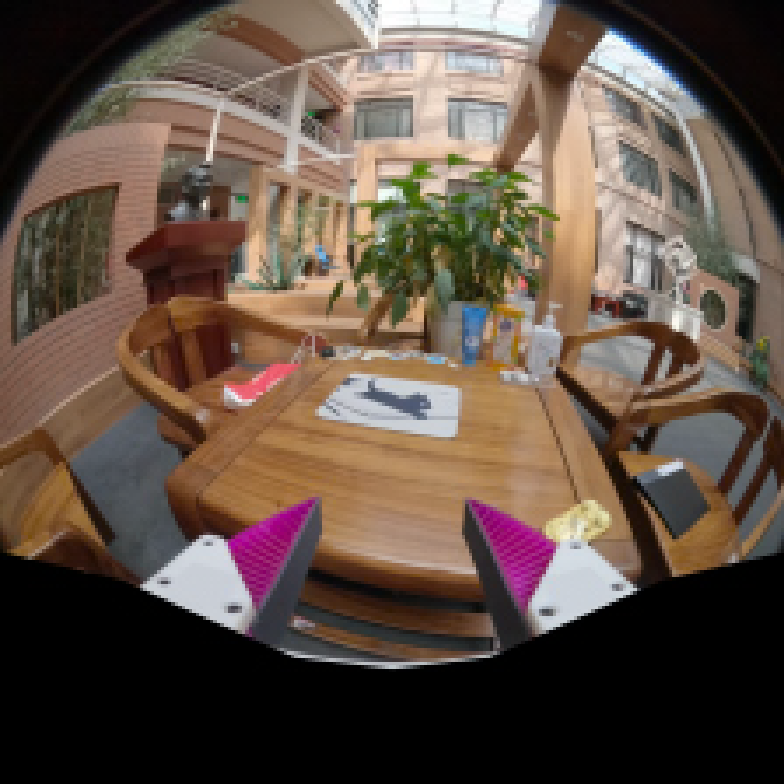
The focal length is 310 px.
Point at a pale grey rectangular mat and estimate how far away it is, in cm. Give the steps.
Location: (379, 411)
Edges: (329, 396), (457, 413)
Apparent size = √((457 - 329)² + (413 - 396)²) = 129 px
Physical size ≈ 26.2 cm
Depth = focal length × physical size / apparent size = 310 × 26.2 / 129 = 63.0 cm
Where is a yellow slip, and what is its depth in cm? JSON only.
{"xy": [582, 523], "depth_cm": 30.3}
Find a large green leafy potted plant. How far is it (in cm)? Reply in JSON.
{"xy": [456, 239], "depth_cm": 114.1}
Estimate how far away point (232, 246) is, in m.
1.52
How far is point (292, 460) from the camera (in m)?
0.44
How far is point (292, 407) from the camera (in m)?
0.58
